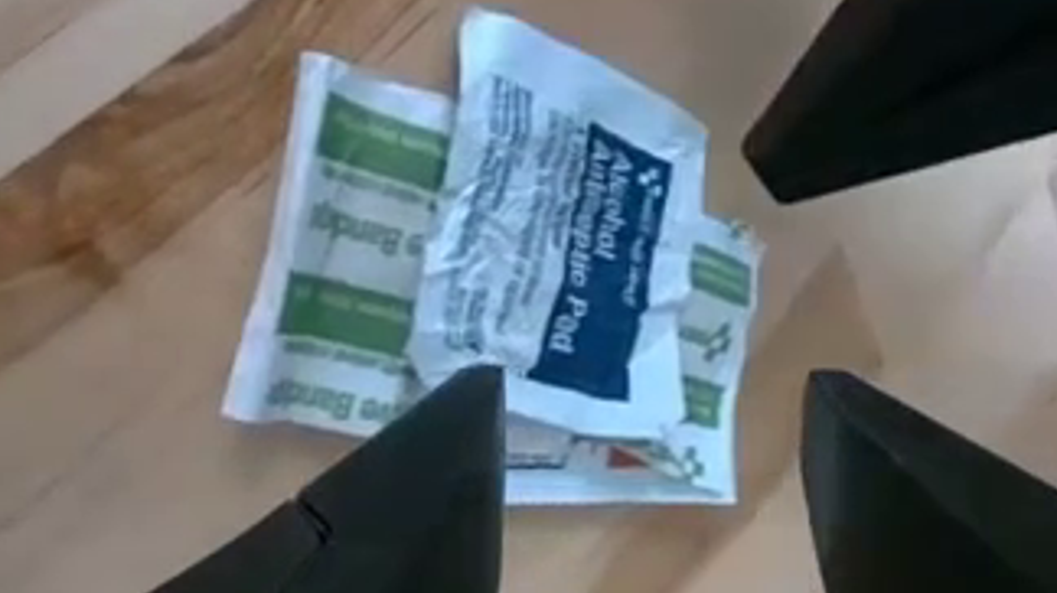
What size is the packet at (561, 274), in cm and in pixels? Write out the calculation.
Actual span ≈ 4.9 cm
Edge pixels: (537, 417), (597, 61)
Span in pixels = √((597 - 537)² + (417 - 61)²) = 361 px
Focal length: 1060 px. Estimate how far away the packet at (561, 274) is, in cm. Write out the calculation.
Distance from the camera = focal length × actual span / span in pixels = 1060 × 4.9 / 361 = 14.4 cm
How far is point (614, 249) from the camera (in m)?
0.149
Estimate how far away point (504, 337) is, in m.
0.136
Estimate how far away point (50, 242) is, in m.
0.105
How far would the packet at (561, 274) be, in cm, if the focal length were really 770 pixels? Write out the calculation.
Distance from the camera = focal length × actual span / span in pixels = 770 × 4.9 / 361 = 10.5 cm
